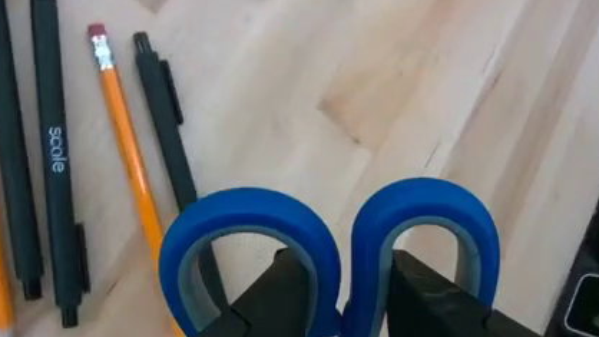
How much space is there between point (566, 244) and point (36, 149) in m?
0.337

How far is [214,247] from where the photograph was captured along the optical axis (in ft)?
0.726

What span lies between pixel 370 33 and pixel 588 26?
0.194 m

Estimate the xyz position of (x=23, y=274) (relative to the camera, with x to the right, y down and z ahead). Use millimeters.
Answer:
(-109, 42, 182)

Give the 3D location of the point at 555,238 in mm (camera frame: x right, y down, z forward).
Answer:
(182, 50, 324)

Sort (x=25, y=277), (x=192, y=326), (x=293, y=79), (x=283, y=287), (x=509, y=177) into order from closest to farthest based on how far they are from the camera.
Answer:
(x=283, y=287), (x=192, y=326), (x=25, y=277), (x=293, y=79), (x=509, y=177)

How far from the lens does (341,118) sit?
253 mm

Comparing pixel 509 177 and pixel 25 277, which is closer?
pixel 25 277

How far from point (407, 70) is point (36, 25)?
188 millimetres

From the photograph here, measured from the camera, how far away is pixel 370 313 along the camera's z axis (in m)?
0.100

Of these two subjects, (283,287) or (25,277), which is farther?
(25,277)

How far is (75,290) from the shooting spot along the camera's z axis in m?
0.189

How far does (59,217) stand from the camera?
0.188m

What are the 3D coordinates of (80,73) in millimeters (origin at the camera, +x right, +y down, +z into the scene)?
(-93, -40, 200)

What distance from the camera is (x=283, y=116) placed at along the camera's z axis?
23.9cm

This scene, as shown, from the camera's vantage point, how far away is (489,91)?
29.9 centimetres

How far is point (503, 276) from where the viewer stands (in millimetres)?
302

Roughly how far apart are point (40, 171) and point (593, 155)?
14.19 inches

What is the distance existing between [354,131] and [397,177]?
0.038m

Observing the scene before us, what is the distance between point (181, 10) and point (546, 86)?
0.250 meters

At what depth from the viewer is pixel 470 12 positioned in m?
0.294

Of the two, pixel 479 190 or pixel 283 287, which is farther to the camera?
pixel 479 190

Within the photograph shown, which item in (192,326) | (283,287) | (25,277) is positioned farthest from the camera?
(25,277)
